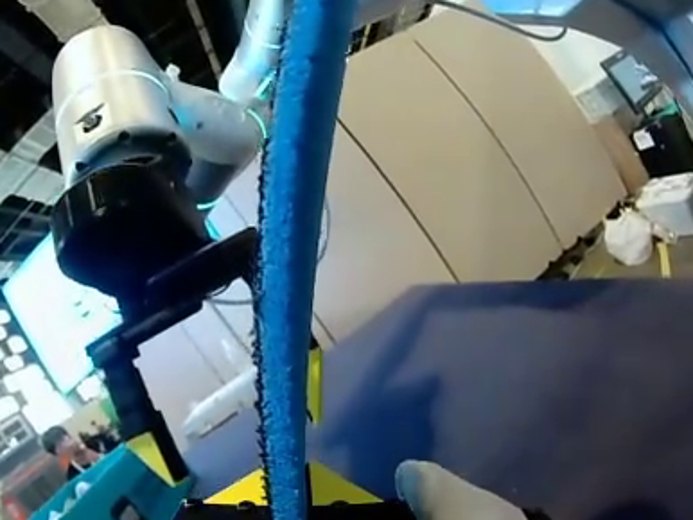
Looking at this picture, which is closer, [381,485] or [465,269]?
[381,485]

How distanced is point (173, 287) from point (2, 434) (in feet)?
10.885

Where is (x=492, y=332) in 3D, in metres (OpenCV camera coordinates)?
(0.187, 0.085, 0.449)

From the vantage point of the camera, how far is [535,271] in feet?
7.593

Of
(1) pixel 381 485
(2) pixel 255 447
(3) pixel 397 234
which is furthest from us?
(3) pixel 397 234

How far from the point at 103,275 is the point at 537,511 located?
0.278 m

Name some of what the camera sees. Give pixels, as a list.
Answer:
- insole (298, 203)

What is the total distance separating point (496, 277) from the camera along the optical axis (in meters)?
2.294

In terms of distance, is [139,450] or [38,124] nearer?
[139,450]

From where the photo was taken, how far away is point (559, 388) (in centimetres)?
26.3

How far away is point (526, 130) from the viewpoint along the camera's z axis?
2.292 m

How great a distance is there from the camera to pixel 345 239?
222.4 centimetres

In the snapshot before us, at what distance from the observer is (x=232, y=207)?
7.331 ft

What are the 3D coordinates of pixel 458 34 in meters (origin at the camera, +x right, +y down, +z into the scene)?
(0.825, -1.598, 2.253)

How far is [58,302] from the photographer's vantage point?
131.0 cm

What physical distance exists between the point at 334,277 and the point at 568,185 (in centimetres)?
176.7

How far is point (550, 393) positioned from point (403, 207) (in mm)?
2025

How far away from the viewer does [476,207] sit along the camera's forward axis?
2275 mm
